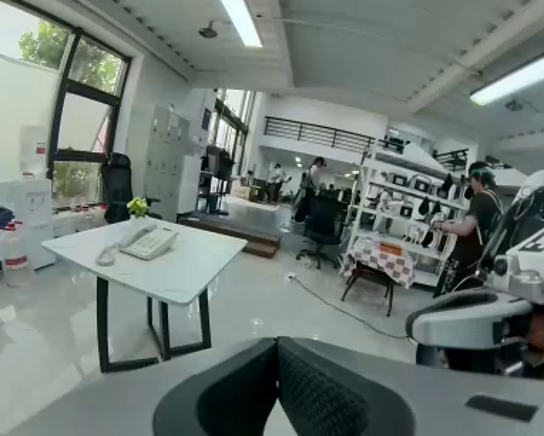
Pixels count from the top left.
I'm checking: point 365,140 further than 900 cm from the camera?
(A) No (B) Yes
A
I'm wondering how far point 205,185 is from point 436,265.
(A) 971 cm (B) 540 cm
B
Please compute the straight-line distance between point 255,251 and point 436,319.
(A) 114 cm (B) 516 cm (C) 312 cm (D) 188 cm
C
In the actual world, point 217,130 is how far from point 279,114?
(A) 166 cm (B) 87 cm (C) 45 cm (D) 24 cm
A
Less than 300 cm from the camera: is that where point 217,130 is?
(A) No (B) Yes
A
